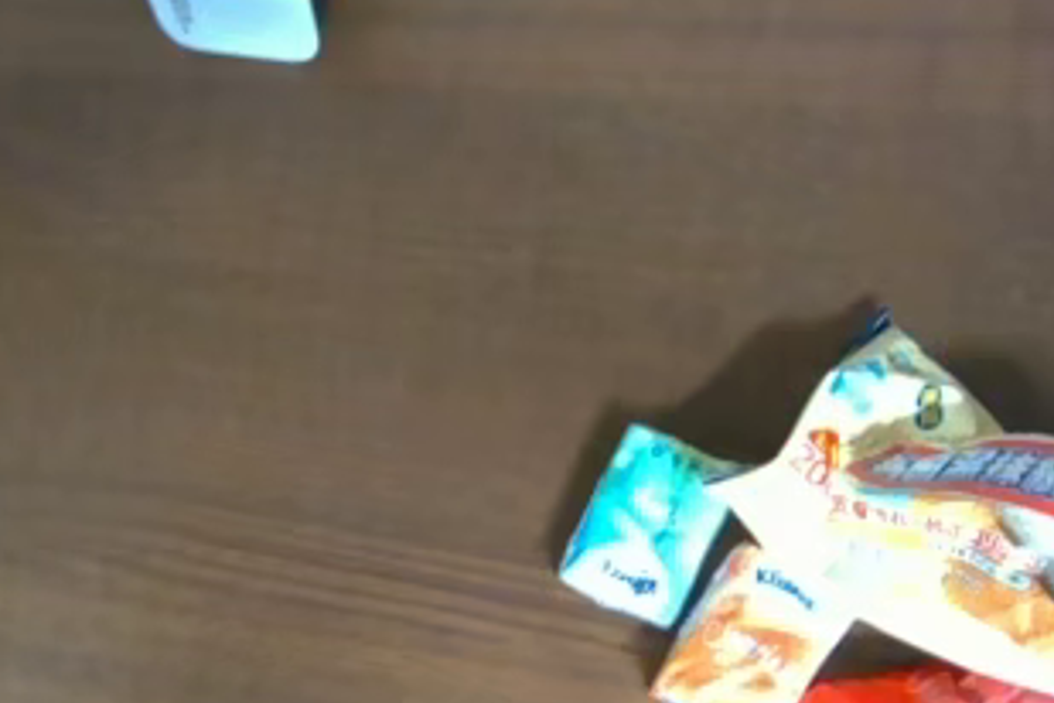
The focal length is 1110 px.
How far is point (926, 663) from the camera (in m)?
0.465
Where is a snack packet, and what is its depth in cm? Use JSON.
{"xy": [762, 629], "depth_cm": 45.5}
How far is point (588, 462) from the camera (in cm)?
51.2
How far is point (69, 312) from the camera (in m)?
0.576
